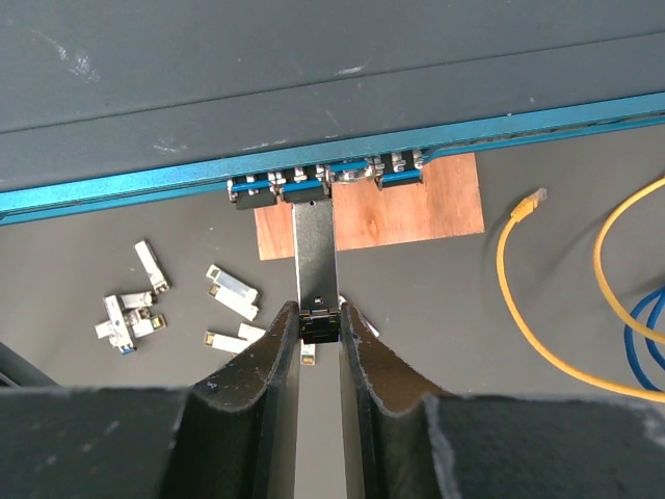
In this image, the depth of point (498, 115) is roughly 0.110m.
In this image, the depth of point (527, 21) is roughly 0.108m.
In this image, the depth of point (312, 445) is roughly 0.410m.
In this image, the depth of point (611, 76) is roughly 0.109m.
In this image, the depth of point (213, 106) is roughly 0.108m.
